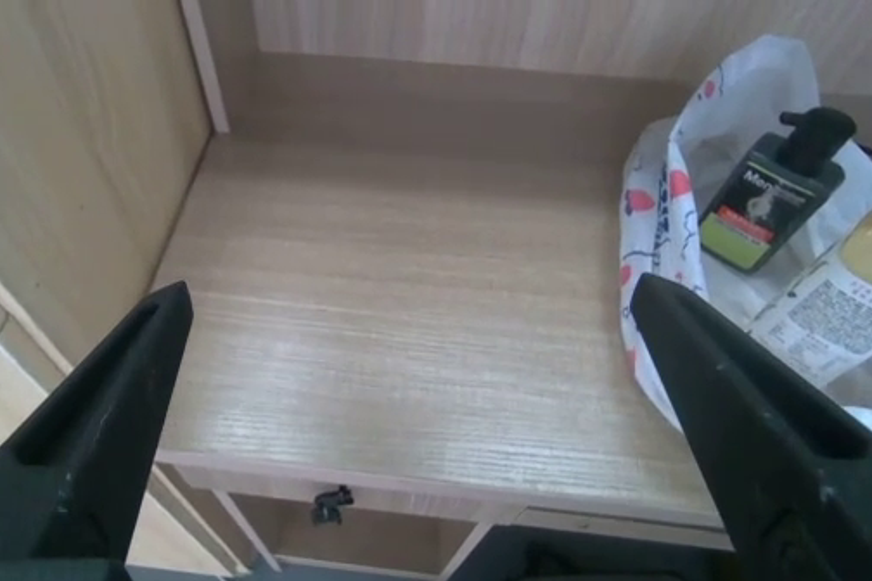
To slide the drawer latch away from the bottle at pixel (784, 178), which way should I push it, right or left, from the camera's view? left
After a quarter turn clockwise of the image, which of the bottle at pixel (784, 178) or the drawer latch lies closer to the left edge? the drawer latch
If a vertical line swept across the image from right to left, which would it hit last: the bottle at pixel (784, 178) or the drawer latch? the drawer latch
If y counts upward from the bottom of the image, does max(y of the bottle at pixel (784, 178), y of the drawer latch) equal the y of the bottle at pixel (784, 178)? yes
